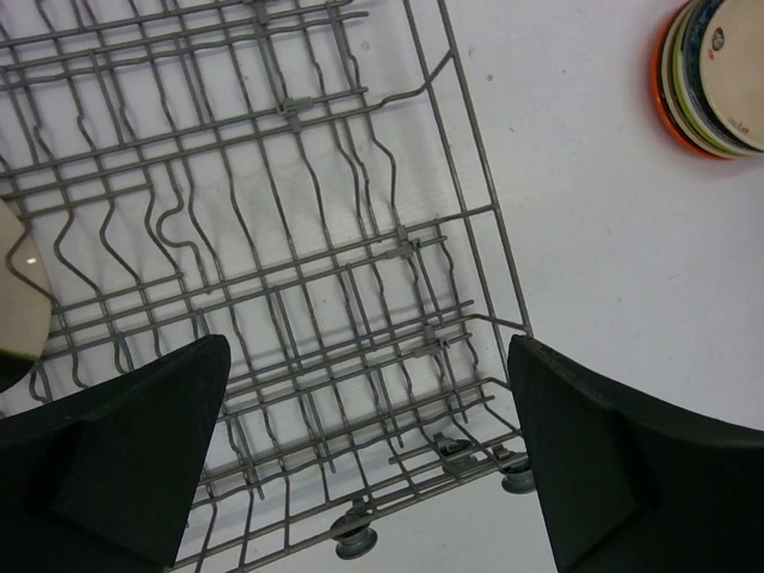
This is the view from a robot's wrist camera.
Prompt: To set a sponge in the same half of the image as the part of the rack at <210, 176>, should the robot put it in the left or right half?
[A] left
[B] right
Response: A

Prompt: Which half of the frame is the better place to drop a tool that must not touch the part of the rack at <210, 176>, left or right?
[A] right
[B] left
Response: A

Prompt: To centre the plate at <733, 41> in view, should the wrist camera pan left or right?
[A] right
[B] left
Response: A

Prompt: Dragging the plate at <733, 41> to the left in the image: toward the centre or away from the centre?
[A] toward the centre
[B] away from the centre
Response: A

